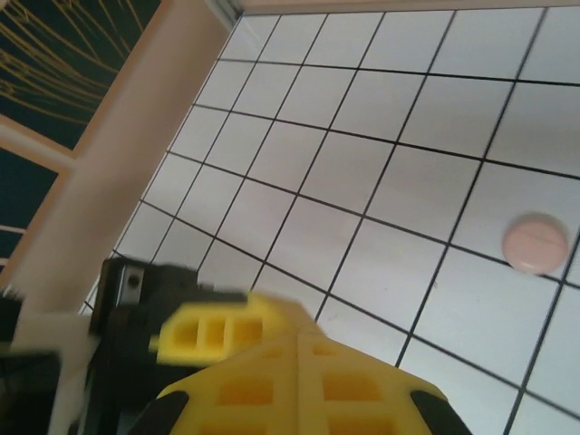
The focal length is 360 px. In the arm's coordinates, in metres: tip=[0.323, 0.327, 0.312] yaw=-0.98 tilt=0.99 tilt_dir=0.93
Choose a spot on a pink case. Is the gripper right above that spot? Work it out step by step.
Pink case: pixel (534, 243)
Where the gripper would land: (445, 378)
Offset right in the picture ≈ 0.098 m
Offset up in the picture ≈ 0.107 m
Picture right, in the arm's axes = (cos(yaw), sin(yaw)) = (cos(-0.98), sin(-0.98)) = (0.557, -0.830)
Picture up, in the arm's axes = (-sin(yaw), cos(yaw)) = (0.830, 0.557)
Move = offset right * picture right + offset up * picture up = 0.098 * (0.557, -0.830) + 0.107 * (0.830, 0.557) = (0.143, -0.022) m
New position = tip + move = (0.323, 0.327) + (0.143, -0.022) = (0.466, 0.305) m
Length of the move = sqrt(0.143^2 + (-0.022)^2) = 0.145 m
Lined up (within 0.02 m)? 0.145 >= 0.02, so no
